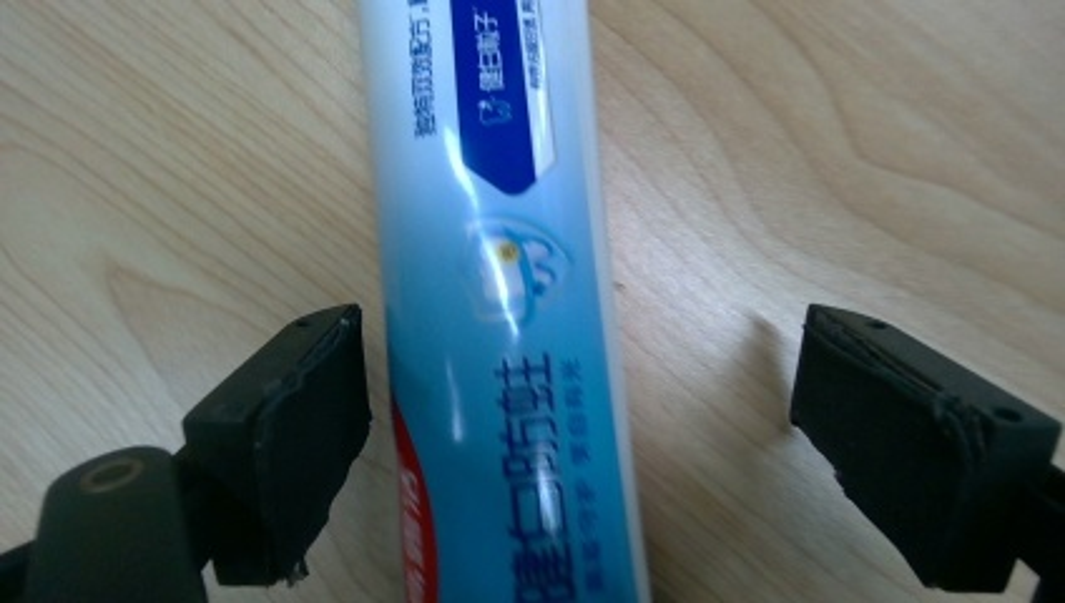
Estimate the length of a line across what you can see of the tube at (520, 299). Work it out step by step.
Actual size ≈ 3.4 cm
Edges: (386, 310), (606, 293)
Size in pixels = √((606 - 386)² + (310 - 293)²) = 221 px
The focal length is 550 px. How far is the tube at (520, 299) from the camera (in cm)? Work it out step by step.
Depth = focal length × actual size / size in pixels = 550 × 3.4 / 221 = 8.5 cm
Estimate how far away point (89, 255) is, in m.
0.117
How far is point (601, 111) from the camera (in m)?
0.116
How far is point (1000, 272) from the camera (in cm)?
10.8
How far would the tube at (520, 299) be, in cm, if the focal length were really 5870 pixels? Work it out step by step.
Depth = focal length × actual size / size in pixels = 5870 × 3.4 / 221 = 90.3 cm
